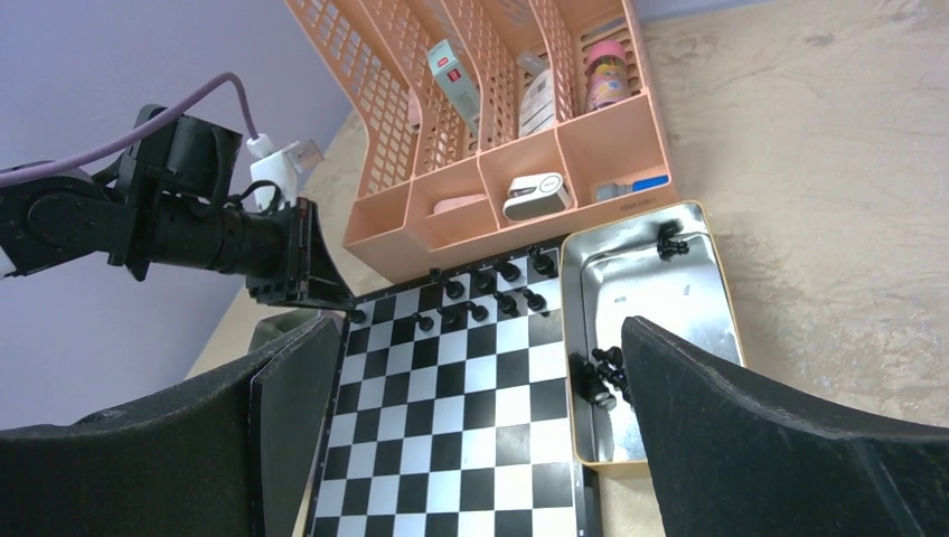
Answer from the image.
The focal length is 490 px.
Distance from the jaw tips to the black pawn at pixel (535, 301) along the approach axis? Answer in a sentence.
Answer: Depth-wise, along the approach, the black pawn at pixel (535, 301) lies in front of the fingers by 0.170 m.
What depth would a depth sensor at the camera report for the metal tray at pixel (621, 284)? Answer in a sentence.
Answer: The distance between the lens and the metal tray at pixel (621, 284) is 0.420 m.
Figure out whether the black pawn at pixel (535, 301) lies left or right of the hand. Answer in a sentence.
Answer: In this image, the black pawn at pixel (535, 301) sits on the gripper's right.
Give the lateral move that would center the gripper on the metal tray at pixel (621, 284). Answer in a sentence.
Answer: Seen from the wrist camera, the metal tray at pixel (621, 284) is offset from the fingertips by 0.121 m to the right.
